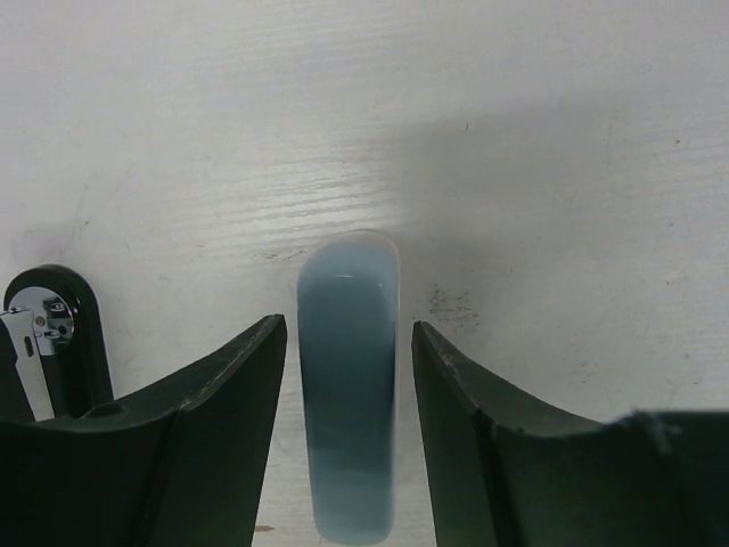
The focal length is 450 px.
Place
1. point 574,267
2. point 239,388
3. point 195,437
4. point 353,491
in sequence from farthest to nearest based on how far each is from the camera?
1. point 574,267
2. point 353,491
3. point 239,388
4. point 195,437

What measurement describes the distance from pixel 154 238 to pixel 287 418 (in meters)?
0.090

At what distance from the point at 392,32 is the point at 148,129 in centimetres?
9.7

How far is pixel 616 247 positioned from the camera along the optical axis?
159mm

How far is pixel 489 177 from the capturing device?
0.522 feet

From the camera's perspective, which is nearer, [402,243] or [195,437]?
[195,437]

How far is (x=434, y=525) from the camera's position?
0.322ft

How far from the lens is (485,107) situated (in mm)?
155

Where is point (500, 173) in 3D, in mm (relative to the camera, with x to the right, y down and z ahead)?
(49, -37, 158)

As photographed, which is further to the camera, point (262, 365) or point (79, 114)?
point (79, 114)

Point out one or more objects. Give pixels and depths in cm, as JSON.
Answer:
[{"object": "pale blue bar", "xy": [347, 445], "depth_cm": 13.4}]

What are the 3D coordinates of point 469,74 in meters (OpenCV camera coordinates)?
(0.037, -0.070, 0.154)

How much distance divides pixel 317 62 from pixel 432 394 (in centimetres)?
12.1

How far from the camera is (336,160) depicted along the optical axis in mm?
163

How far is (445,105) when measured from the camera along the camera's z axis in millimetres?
156

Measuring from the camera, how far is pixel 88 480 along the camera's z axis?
0.164 ft

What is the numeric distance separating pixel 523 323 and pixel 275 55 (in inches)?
5.24

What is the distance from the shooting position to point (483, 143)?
0.157 m
